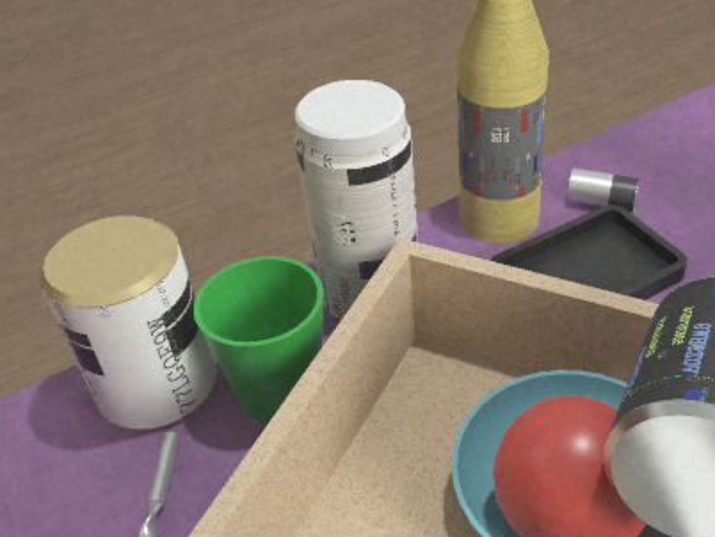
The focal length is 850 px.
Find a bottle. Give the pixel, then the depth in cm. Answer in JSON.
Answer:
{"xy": [502, 86], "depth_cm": 52.9}

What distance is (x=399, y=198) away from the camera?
50.2 centimetres

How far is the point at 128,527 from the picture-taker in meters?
0.472

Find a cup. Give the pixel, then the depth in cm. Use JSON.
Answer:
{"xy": [258, 315], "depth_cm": 52.4}

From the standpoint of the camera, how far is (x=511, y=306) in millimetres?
490

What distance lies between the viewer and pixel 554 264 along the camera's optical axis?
23.19 inches

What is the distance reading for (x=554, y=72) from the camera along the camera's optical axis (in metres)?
2.205

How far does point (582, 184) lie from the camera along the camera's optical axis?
62.3 cm

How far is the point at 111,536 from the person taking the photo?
46.9 centimetres

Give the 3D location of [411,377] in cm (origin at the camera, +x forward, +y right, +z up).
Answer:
(52.5, 3.4, -6.8)

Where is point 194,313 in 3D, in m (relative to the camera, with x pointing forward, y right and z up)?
(0.475, -0.089, -0.025)

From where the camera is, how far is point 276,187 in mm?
1928

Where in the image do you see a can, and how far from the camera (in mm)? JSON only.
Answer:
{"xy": [712, 415], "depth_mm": 313}

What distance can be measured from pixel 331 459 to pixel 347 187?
15.2 centimetres
